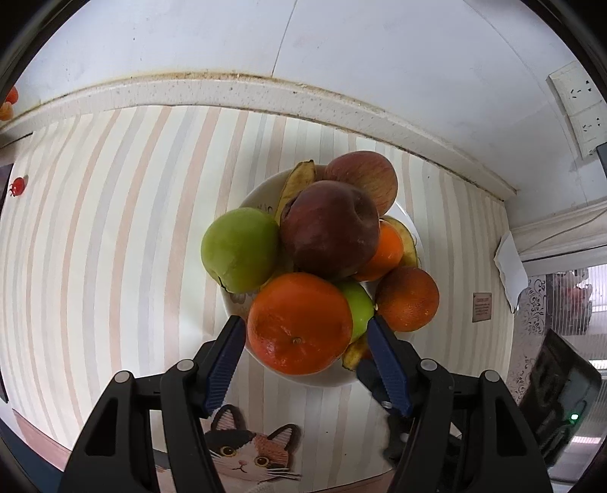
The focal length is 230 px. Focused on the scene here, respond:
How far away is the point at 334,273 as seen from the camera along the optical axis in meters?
0.142

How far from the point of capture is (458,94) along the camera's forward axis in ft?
0.590

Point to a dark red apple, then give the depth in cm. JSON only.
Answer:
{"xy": [330, 228], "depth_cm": 12.8}

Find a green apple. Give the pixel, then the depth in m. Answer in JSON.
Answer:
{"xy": [239, 248], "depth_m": 0.134}

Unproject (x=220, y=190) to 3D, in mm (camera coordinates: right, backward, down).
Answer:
(-84, -214, -66)

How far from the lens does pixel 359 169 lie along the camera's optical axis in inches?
6.55

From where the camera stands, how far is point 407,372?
0.068 m

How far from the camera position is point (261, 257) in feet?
0.467

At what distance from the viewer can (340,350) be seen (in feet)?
0.415

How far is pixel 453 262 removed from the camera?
0.295 metres

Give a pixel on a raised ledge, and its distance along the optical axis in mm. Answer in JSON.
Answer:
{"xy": [228, 91], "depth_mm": 204}

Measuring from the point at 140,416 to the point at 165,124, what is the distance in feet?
0.917

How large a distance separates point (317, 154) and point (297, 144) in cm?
2.6

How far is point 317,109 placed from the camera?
0.239 m

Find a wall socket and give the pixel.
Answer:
(577, 102)

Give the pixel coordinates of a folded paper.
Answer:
(510,266)

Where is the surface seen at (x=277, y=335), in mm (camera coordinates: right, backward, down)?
(-15, -116, 41)

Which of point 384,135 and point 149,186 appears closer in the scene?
point 149,186

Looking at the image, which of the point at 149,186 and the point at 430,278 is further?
the point at 149,186

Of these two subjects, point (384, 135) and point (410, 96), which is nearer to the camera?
point (410, 96)

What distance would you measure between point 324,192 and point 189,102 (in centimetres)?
22.7

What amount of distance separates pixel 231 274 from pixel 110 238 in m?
0.157

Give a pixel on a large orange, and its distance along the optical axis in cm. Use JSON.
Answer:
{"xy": [300, 322], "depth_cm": 11.6}
